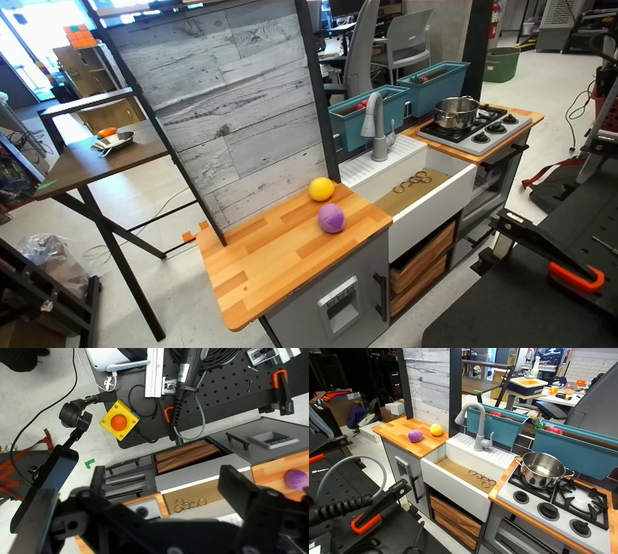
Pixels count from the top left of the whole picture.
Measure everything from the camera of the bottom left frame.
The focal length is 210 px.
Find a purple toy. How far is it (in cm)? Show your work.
Position in the image: (296, 479)
Edges: (296, 469), (296, 490)
Size in pixels = 490 − 469 = 21 px
Actual size ≈ 7.2 cm
Depth = focal length × actual size / size in pixels = 210 × 7.2 / 21 = 72.0 cm
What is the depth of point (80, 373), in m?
1.287
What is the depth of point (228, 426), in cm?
126.7
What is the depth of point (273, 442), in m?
0.869
